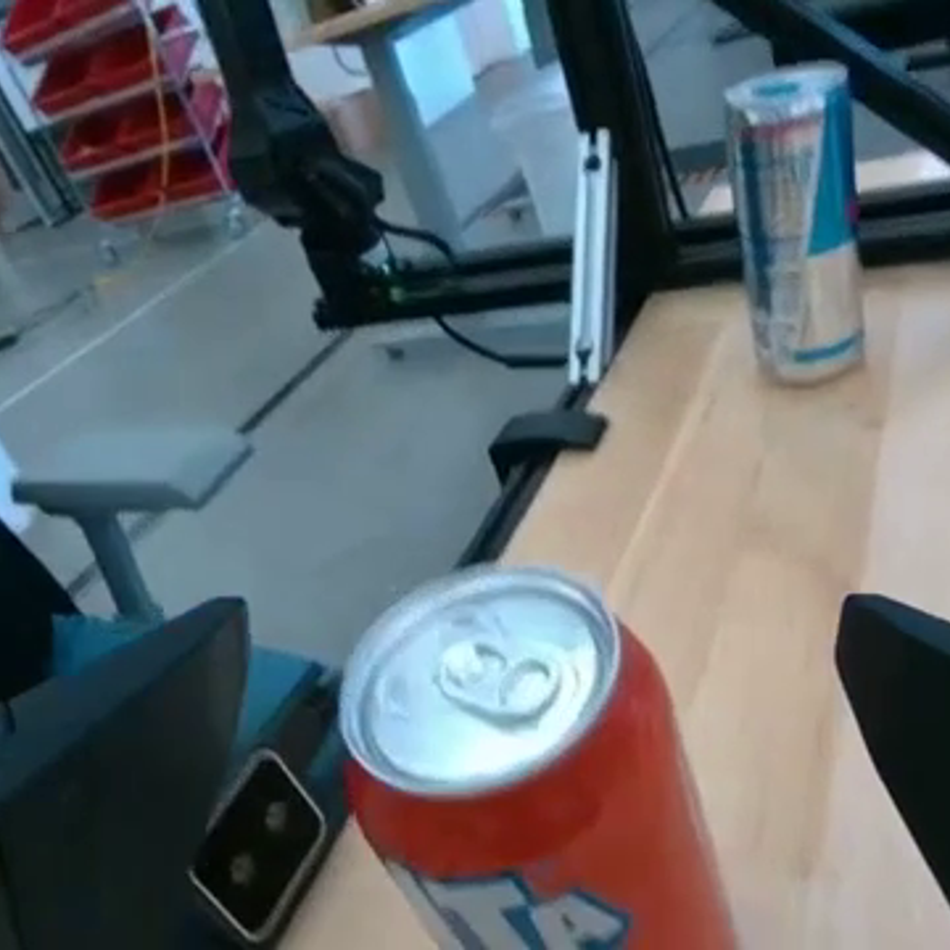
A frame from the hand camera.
Suppose both were swapped for identical balls at the same spots. Which ball would appear larger, the orange can at [518, 779] or the blue-and-silver can at [787, 106]? Format: JSON
Answer: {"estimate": "the orange can"}
In which direction, rightward or leftward from the camera, would a sideways sweep of the orange can at [518, 779] bring it into contact with the blue-and-silver can at [787, 106]? Format: JSON
Answer: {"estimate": "rightward"}
To have a horizontal scan of the image reach the orange can at [518, 779] before the blue-and-silver can at [787, 106], should it begin at the right or left edge? Format: JSON
Answer: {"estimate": "left"}
